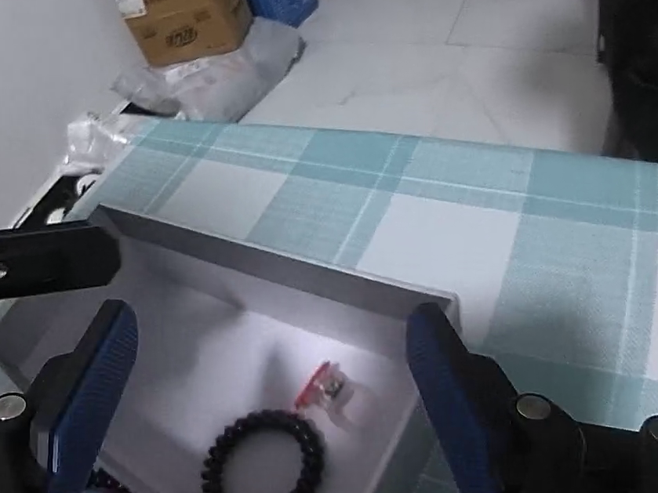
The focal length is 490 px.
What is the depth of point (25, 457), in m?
0.06
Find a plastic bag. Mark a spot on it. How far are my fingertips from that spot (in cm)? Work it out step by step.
Where the fingertips would meet: pixel (277, 314), depth ≈ 12.9 cm
Plastic bag: pixel (216, 88), depth ≈ 106.7 cm
Forward = object depth - fingertip depth = 106.7 - 12.9 = 93.8 cm
Right of the fingertips ≈ -12.9 cm
Down from the fingertips ≈ -24.6 cm
Distance = sqrt(forward^2 + right^2 + down^2) = sqrt(93.8^2 + (-12.9)^2 + (-24.6)^2) = 97.8 cm
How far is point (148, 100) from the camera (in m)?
1.17
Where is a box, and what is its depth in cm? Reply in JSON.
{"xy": [190, 10], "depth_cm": 107.1}
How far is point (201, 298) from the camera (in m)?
0.25
